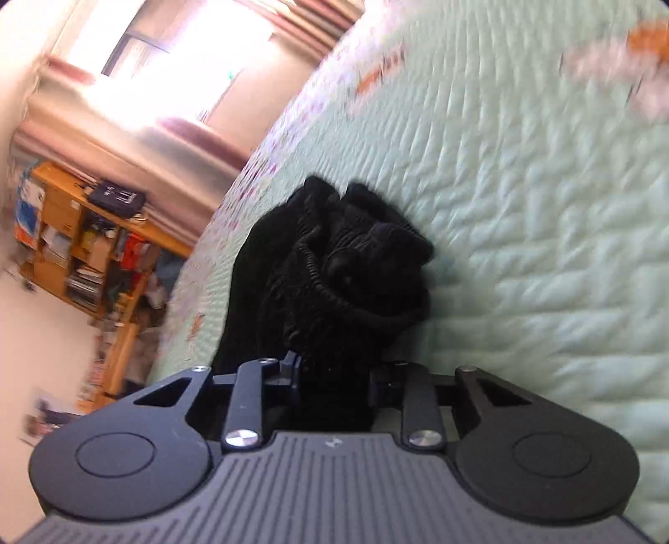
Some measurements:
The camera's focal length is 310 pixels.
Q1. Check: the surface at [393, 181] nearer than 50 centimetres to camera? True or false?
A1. true

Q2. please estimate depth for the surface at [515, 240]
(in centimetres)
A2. 12.0 centimetres, roughly.

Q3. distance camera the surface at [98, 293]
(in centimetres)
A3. Somewhere near 197.6 centimetres.

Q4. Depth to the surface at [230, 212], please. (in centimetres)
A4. 97.6 centimetres, roughly.

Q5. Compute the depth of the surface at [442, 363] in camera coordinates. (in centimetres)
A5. 12.5 centimetres.

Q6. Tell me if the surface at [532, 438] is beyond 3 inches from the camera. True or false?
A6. false

